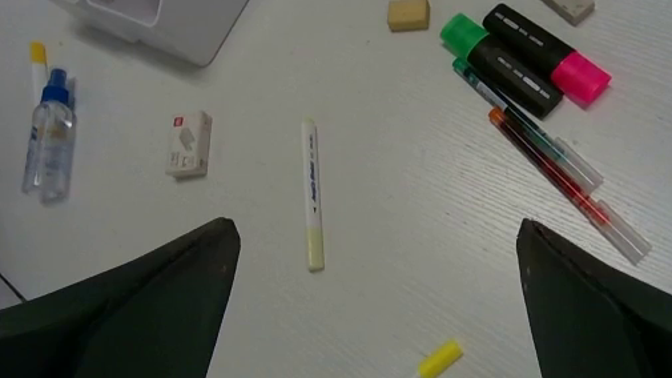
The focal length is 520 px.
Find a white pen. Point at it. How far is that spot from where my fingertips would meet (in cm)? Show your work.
Where the fingertips would meet: at (377, 231), depth ≈ 14.9 cm
White pen: at (316, 194), depth ≈ 40.1 cm
Ahead = object depth − fingertip depth = 40.1 − 14.9 = 25.2 cm
Right of the fingertips ≈ -5.8 cm
Down from the fingertips ≈ 0.0 cm
Straight-line distance = √(ahead² + right² + down²) = √(25.2² + (-5.8)² + 0.0²) = 25.9 cm
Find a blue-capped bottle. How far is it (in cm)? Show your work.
Pixel: (51, 133)
Opposite edges: (43, 202), (63, 69)
Apparent size = √((63 − 43)² + (202 − 69)²) = 134 px
Physical size ≈ 13.2 cm
Distance = focal length × physical size / apparent size = 520 × 13.2 / 134 = 51.2 cm
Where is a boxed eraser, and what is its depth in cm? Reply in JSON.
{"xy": [189, 143], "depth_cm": 43.8}
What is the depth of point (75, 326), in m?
0.075
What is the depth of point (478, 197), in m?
0.369
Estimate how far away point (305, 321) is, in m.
0.377
